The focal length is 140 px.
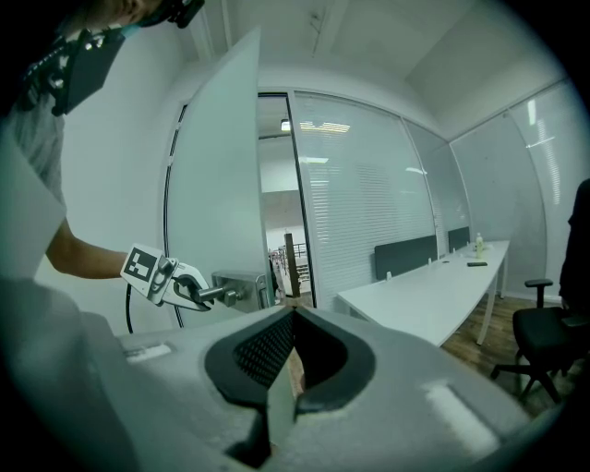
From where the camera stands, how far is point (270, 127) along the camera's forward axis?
2.434m

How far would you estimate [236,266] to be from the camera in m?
0.730

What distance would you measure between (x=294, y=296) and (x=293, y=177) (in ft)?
7.750

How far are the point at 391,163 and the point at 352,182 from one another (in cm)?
48.5

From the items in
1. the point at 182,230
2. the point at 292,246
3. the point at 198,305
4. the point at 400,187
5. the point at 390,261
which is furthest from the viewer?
the point at 292,246

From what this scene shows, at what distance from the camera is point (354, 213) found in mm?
855

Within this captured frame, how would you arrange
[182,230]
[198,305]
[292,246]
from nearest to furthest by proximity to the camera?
[198,305] → [182,230] → [292,246]

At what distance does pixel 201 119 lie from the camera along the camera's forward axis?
2.404 ft

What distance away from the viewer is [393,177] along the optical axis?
92.8 cm

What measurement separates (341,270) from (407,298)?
0.400 meters

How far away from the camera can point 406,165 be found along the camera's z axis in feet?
3.159

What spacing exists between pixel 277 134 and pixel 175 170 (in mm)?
2645

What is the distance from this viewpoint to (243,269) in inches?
28.87

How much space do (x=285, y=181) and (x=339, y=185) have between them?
6.516ft

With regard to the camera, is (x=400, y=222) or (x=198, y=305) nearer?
(x=198, y=305)

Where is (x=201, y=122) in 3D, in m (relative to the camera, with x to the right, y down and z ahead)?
(-0.688, -0.829, 0.732)

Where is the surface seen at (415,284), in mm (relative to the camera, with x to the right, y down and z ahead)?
(696, 286, 625)

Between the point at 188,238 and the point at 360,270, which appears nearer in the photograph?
the point at 188,238

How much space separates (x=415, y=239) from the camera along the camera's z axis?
874 mm

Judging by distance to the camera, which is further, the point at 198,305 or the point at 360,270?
the point at 360,270

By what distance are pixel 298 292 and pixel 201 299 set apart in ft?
8.483

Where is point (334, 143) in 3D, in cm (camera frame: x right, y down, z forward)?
(28.4, -66.5, 86.7)

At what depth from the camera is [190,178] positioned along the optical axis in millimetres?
714
